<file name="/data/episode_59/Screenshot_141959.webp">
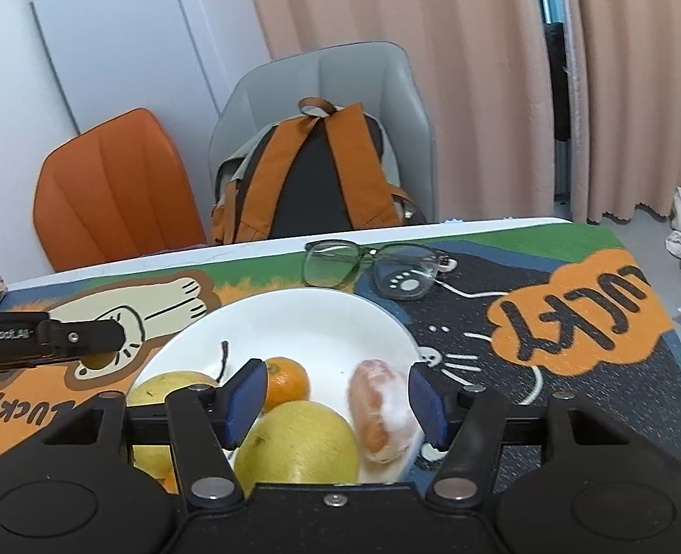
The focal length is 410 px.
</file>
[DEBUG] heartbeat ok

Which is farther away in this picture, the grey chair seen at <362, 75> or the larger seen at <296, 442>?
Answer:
the grey chair
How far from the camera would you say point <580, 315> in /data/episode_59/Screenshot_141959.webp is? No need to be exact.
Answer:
about 27 cm
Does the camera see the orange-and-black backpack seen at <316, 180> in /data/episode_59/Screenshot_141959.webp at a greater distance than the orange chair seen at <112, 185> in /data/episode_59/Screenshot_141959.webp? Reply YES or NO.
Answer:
NO
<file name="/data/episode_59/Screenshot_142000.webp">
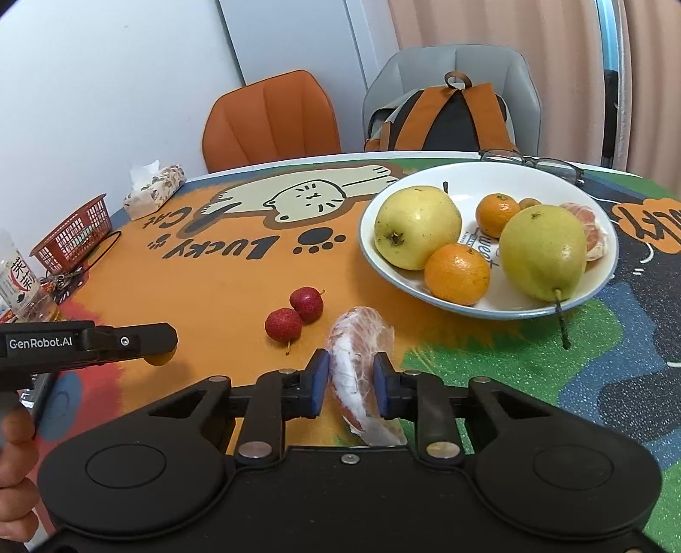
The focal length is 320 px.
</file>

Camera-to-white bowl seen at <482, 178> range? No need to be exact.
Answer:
about 29 cm
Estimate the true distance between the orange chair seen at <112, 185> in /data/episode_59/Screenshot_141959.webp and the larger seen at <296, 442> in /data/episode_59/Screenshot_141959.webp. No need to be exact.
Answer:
about 107 cm
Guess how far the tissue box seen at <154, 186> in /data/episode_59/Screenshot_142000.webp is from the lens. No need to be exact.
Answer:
about 56 cm
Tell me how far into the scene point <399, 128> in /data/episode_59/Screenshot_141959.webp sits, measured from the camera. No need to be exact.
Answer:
about 65 cm
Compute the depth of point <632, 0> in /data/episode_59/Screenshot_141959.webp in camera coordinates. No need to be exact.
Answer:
about 90 cm
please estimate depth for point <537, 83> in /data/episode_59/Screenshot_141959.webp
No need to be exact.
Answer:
about 120 cm
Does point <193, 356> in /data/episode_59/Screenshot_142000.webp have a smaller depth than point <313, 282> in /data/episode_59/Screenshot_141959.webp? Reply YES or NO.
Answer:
YES
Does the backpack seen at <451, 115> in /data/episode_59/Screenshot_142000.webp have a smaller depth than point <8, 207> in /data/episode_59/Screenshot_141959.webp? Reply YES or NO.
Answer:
YES
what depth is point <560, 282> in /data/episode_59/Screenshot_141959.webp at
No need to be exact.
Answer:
about 30 cm
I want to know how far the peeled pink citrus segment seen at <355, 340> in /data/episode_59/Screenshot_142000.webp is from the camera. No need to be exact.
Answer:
about 13 cm
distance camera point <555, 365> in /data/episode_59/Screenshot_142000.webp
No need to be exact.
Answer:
about 16 cm
